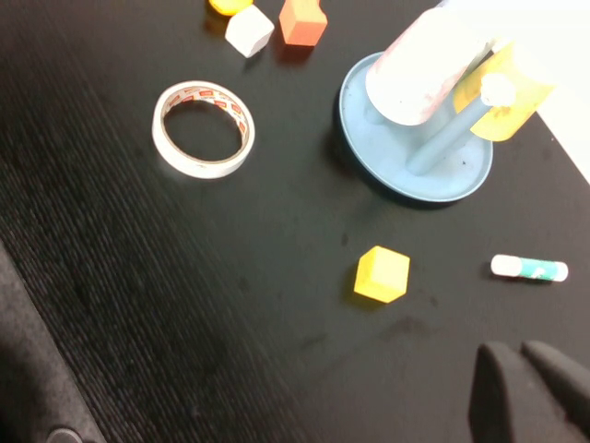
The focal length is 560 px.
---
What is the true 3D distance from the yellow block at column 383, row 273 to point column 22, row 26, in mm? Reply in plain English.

Just about 378 mm.

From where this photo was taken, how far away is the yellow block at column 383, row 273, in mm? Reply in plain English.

Around 474 mm.

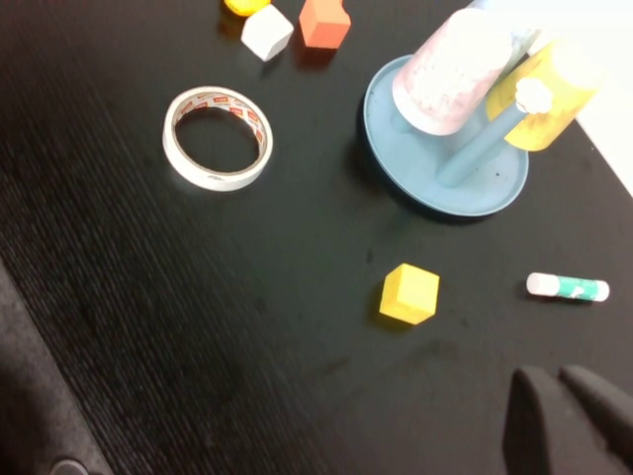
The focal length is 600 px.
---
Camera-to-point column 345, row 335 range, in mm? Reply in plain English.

That's 477 mm.

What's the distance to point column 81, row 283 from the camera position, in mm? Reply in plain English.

It's 427 mm away.

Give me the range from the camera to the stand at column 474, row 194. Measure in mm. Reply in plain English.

The camera is 567 mm from the stand at column 474, row 194.

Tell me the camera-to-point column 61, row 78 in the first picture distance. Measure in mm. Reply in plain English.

480 mm.

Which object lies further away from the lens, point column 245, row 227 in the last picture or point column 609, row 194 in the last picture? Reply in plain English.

That would be point column 609, row 194 in the last picture.

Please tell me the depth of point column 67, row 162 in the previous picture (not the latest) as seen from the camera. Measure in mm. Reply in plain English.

Its depth is about 455 mm.

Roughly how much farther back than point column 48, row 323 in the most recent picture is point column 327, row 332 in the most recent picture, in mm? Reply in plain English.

by 64 mm

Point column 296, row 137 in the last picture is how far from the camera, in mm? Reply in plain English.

Somewhere near 533 mm.

